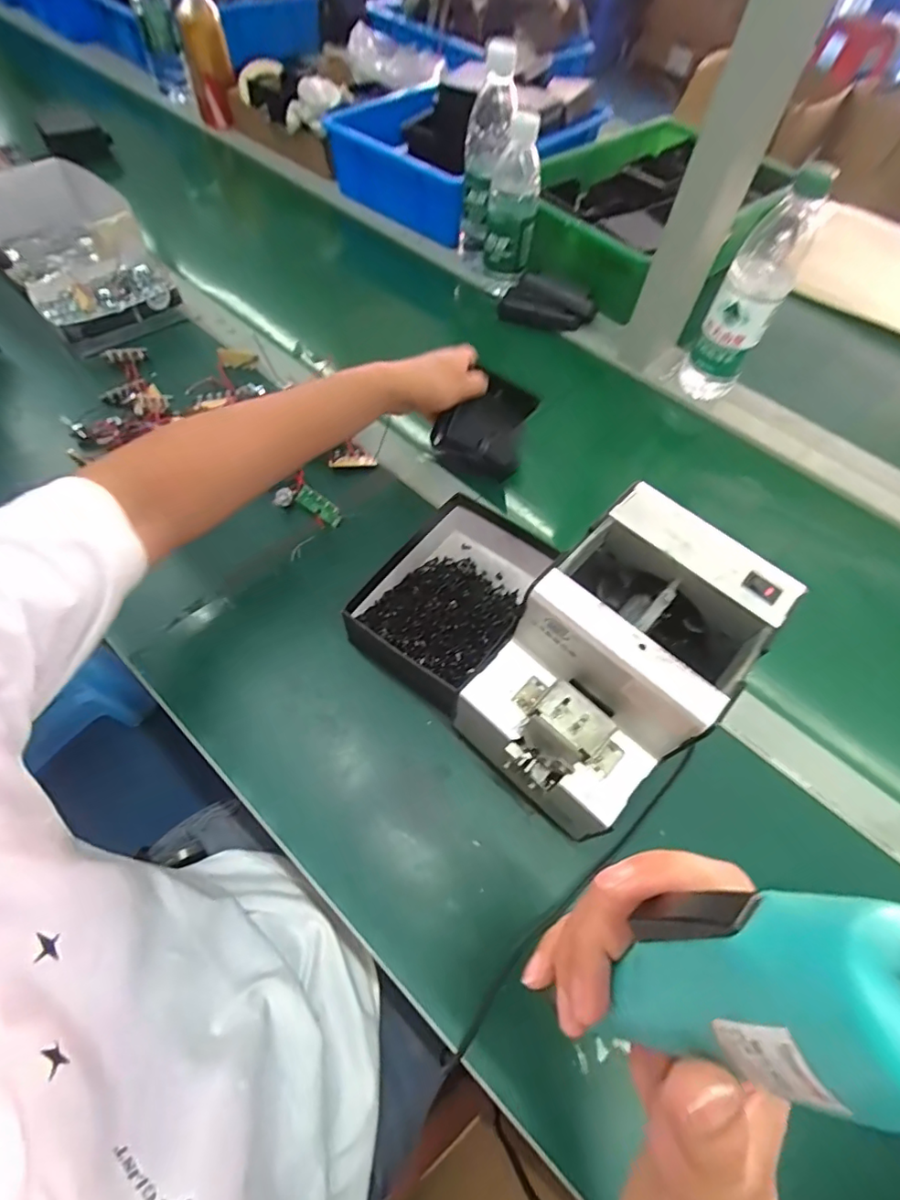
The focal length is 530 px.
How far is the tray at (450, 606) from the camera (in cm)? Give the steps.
Edges: (505, 519), (391, 677)
Physical span ≈ 16.8 cm
Apparent span = sqrt((505 - 391)^2 + (677 - 519)^2) = 195 px
Distance = focal length * physical span / apparent span = 530 * 16.8 / 195 = 45.7 cm
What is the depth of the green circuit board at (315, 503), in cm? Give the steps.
Edges: (297, 491), (340, 522)
Physical span ≈ 5.0 cm
Apparent span = sqrt((340 - 297)^2 + (522 - 491)^2) = 53 px
Distance = focal length * physical span / apparent span = 530 * 5.0 / 53 = 50.0 cm
